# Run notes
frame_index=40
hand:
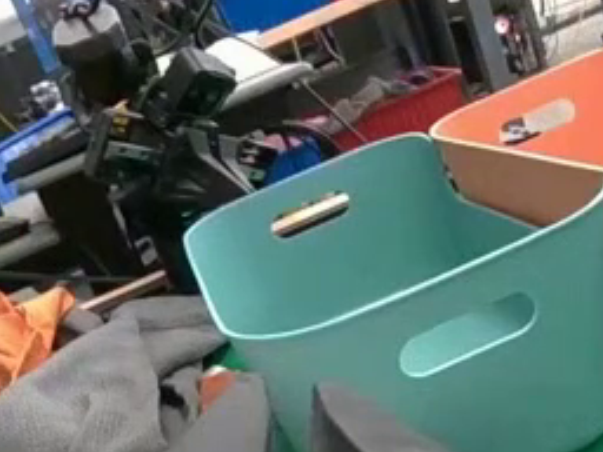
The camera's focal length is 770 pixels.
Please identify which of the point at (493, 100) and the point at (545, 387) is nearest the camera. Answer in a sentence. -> The closer one is the point at (545, 387).
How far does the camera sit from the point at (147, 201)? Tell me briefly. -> 73.4 cm from the camera.
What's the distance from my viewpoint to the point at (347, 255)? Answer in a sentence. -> It's roughly 59.0 cm from the lens.
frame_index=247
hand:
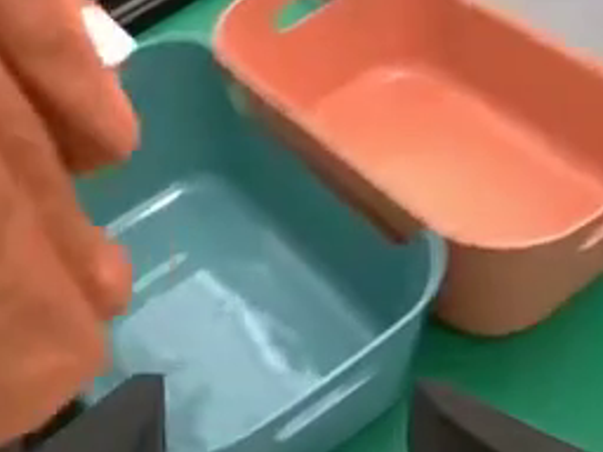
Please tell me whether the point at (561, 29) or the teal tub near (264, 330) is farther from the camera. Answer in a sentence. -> The point at (561, 29) lies farther out.
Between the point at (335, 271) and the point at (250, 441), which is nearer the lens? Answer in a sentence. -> The point at (250, 441) sits closer.
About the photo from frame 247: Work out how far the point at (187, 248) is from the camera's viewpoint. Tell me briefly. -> 55.0 cm, roughly.
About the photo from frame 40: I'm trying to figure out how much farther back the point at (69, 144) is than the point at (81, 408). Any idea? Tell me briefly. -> 65.8 cm farther.
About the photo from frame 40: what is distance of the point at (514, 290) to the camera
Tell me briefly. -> Roughly 32.9 cm.
